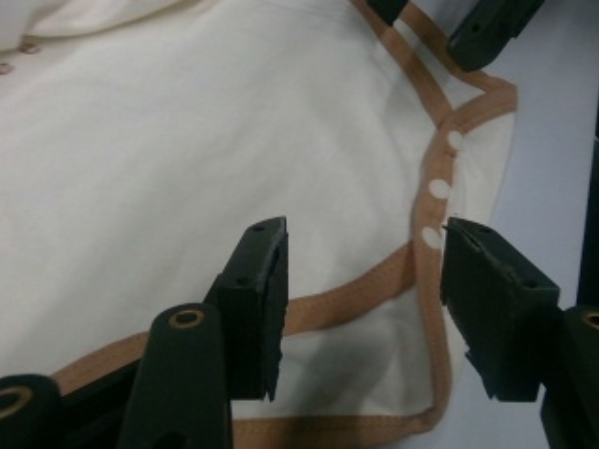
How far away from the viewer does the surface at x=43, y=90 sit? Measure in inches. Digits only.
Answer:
7
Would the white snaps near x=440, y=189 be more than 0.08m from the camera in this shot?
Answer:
yes
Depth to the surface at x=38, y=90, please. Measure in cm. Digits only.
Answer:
17
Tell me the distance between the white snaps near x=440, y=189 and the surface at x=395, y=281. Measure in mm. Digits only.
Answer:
45
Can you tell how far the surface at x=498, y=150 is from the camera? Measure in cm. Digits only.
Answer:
18
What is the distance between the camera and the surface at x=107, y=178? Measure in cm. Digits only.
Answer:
16
